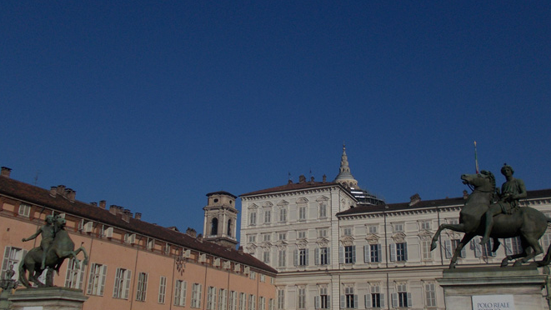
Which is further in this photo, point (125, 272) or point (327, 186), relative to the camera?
point (327, 186)

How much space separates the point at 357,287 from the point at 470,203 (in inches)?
2048

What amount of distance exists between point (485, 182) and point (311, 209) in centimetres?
5562

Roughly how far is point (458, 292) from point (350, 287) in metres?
52.6

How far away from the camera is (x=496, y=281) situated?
41.9 ft

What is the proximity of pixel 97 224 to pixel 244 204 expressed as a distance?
33660mm

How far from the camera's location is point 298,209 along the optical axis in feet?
230

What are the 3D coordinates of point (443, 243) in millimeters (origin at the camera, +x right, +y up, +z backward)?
(19385, -10226, -61380)

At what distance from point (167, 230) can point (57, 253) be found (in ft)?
131

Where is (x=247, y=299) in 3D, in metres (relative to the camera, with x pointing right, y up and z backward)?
(-3.09, -16.33, -60.71)

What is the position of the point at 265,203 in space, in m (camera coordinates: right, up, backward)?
(-1.33, -6.59, -72.54)

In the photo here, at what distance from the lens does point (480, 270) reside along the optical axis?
13012mm

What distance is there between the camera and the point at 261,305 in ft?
210

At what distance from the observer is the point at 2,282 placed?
1642 centimetres

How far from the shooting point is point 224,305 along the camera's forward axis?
55.9 meters

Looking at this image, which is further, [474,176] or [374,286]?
[374,286]

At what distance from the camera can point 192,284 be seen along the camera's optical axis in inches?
2027

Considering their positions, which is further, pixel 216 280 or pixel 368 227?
pixel 368 227

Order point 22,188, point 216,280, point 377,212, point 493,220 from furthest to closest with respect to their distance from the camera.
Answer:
1. point 377,212
2. point 216,280
3. point 22,188
4. point 493,220

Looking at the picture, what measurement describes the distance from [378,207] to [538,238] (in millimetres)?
53968

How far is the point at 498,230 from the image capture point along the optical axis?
45.3 ft

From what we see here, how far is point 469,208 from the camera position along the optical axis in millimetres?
13750

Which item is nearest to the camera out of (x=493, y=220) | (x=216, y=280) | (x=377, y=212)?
(x=493, y=220)
